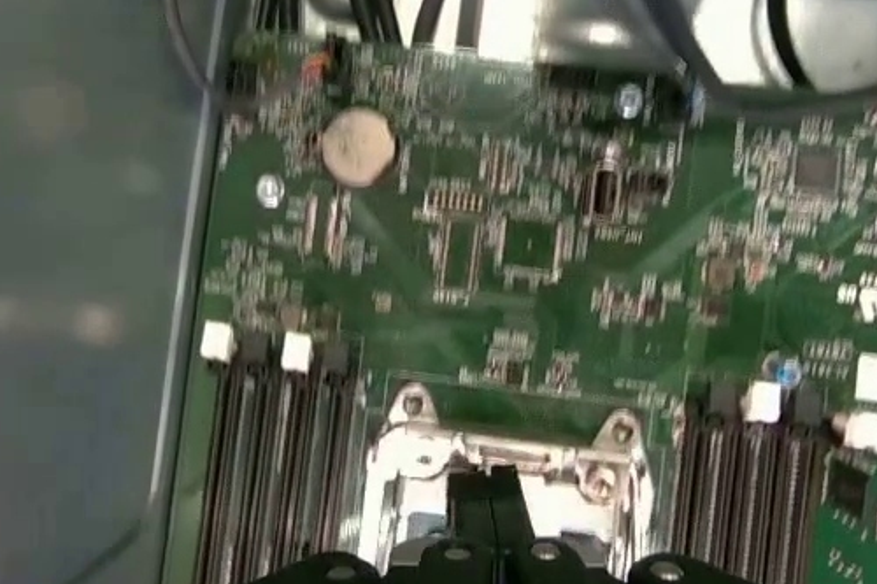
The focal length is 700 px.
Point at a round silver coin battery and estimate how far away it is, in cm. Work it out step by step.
Pixel: (360, 144)
Opposite edges: (330, 174), (386, 118)
Apparent size = sqrt((386 - 330)^2 + (174 - 118)^2) = 79 px
True size ≈ 2.1 cm
Distance from the camera = focal length * true size / apparent size = 700 * 2.1 / 79 = 18.6 cm
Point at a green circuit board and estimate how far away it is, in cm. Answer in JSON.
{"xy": [520, 249], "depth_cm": 18.8}
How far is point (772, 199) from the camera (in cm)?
18.6
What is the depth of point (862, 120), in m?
0.186
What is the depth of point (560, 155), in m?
0.189
